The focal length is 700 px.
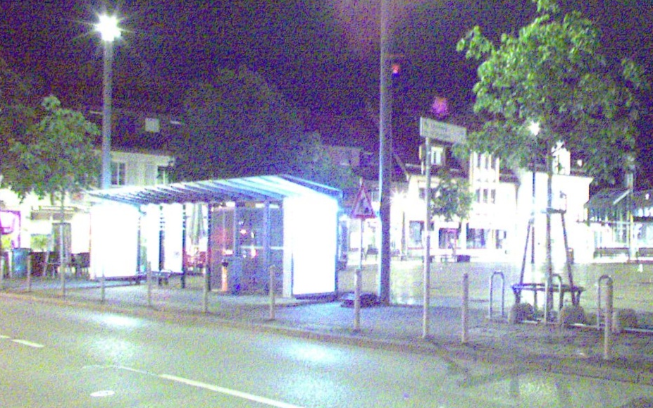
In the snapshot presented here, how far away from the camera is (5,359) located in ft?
28.9

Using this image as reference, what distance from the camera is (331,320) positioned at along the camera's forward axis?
12109 mm

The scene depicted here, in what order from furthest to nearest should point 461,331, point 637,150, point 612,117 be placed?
1. point 637,150
2. point 612,117
3. point 461,331

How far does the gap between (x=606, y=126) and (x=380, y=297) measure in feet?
23.8

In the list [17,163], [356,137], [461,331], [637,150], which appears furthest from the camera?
[356,137]

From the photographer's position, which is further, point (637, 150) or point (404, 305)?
point (404, 305)

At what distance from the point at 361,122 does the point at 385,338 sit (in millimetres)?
47364

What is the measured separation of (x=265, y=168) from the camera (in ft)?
112

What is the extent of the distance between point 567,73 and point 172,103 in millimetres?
36918

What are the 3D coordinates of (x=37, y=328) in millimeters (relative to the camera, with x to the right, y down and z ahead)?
(-4703, 1998, 12011)

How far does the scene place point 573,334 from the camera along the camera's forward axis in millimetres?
9619

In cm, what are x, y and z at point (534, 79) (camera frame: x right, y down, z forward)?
(343, -200, 1138)

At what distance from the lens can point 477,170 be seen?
185 feet

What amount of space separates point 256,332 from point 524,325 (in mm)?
4236

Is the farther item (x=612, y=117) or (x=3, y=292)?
(x=3, y=292)

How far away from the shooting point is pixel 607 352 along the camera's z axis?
819 centimetres

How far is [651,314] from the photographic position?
1184 cm

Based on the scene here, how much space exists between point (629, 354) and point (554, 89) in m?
5.31

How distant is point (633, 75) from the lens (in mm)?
11447

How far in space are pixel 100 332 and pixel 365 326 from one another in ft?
13.6

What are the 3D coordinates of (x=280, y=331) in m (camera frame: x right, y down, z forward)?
(-0.68, 1.90, 10.85)

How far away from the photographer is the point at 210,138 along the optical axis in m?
33.7

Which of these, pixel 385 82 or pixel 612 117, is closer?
pixel 612 117
